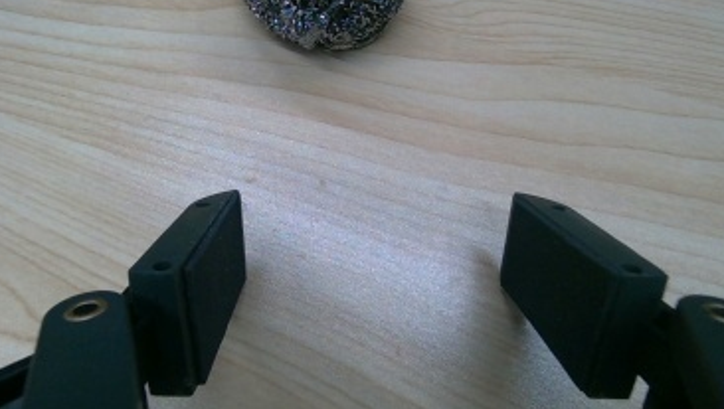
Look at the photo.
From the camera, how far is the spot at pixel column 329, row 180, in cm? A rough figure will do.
approx. 12 cm

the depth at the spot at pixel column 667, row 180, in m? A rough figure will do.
approx. 0.13 m

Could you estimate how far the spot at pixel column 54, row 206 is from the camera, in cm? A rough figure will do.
approx. 11 cm

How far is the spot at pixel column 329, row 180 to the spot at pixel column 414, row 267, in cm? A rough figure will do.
approx. 3 cm

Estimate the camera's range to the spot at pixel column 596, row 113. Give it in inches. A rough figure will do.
approx. 5 in

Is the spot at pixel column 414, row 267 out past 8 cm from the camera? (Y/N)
Y

